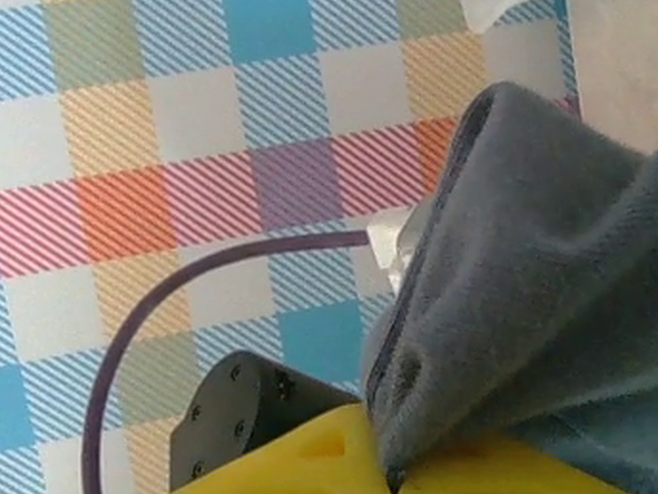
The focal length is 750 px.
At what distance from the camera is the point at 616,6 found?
1.998 ft

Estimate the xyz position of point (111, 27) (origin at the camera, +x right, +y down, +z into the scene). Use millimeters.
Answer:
(-214, -217, 739)

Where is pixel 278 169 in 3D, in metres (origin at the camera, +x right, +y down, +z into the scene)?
(-0.051, -0.081, 0.775)

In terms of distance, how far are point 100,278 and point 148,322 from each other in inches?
2.58

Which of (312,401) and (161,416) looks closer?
(312,401)

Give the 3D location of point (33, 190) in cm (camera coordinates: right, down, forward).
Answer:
(-29.1, -5.7, 76.1)

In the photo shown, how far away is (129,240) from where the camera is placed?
77.6 cm

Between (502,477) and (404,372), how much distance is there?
0.55 inches

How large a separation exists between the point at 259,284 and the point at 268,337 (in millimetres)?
58

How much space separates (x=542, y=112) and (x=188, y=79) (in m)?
0.695

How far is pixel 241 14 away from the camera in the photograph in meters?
0.746

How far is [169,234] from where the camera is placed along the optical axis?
2.552ft

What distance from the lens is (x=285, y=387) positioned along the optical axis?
29.4 cm

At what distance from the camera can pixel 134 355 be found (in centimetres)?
79.8

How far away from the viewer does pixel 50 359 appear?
791mm

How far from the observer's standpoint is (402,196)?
0.791m

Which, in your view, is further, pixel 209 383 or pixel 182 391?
pixel 182 391

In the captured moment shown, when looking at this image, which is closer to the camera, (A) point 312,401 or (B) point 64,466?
(A) point 312,401

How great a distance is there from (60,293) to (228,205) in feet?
0.618

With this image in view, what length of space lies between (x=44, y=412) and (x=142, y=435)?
0.327 feet

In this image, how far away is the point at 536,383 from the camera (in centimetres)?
7.9
